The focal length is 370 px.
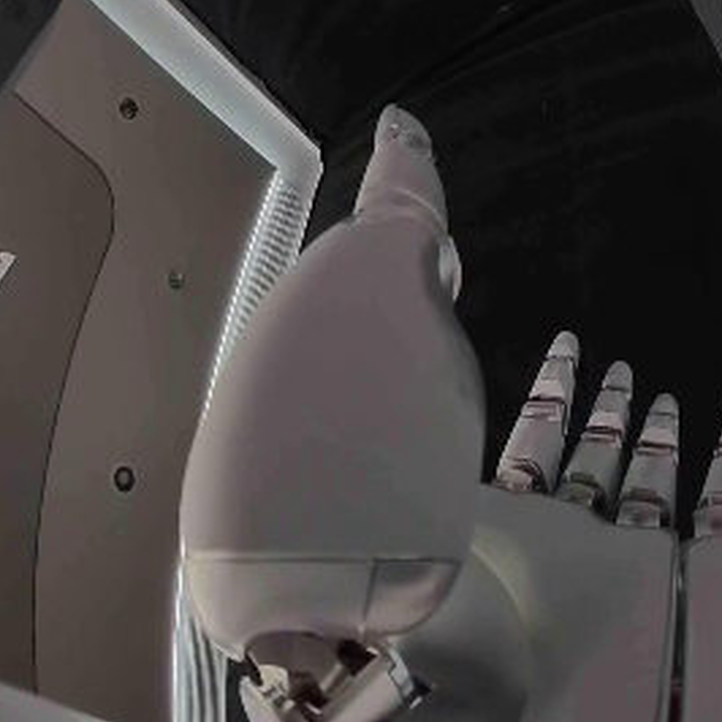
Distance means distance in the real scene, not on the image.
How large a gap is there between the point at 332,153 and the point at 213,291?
81.0 centimetres

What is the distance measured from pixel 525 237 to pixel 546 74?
0.428 m

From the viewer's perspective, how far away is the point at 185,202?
1444mm

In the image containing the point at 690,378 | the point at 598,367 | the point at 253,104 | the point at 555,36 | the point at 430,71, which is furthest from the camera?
the point at 253,104

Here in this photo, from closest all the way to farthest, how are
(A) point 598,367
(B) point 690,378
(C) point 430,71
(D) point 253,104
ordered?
(B) point 690,378
(A) point 598,367
(C) point 430,71
(D) point 253,104

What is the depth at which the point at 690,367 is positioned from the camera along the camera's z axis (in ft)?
1.466

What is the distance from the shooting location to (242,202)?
1.621 metres

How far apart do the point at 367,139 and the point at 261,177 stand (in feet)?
1.748

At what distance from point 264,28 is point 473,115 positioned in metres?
0.934

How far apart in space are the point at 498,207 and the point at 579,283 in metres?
0.303

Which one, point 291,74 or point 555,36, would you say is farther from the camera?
point 291,74

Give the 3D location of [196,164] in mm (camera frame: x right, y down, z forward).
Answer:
(-729, -617, 1447)

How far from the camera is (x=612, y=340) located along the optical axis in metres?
0.572

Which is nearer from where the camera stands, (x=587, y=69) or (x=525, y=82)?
(x=587, y=69)

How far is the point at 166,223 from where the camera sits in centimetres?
140.1

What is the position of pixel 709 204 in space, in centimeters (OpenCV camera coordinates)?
(62.5, -21.2, 43.6)

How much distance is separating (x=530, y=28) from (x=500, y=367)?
2.932 feet

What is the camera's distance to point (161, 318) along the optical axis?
1433 millimetres

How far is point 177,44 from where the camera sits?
4.165 ft

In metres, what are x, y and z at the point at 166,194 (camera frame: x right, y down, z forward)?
(-0.812, -0.489, 1.382)

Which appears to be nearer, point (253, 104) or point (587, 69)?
point (587, 69)

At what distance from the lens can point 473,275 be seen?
878 millimetres

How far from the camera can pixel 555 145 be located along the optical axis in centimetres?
74.5
